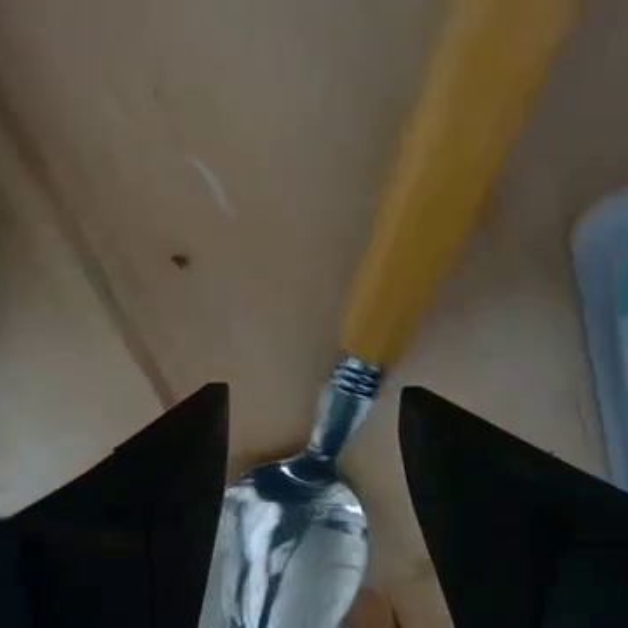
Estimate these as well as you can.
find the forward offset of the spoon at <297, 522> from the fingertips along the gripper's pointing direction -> roughly 20 millimetres
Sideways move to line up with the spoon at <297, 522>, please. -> left 4 millimetres
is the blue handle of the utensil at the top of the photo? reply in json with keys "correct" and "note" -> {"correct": false, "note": "the handle does reach the top of the photo, but it's yellow, not blue"}
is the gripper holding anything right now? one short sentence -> it doesn't look like it's gripping anything, its fingers are open on either side of the spoon.
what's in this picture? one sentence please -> a shiny metal spoon with a yellow handle lies on a light wooden surface, with two dark gripper fingers at the bottom and part of a pale object at the right edge.
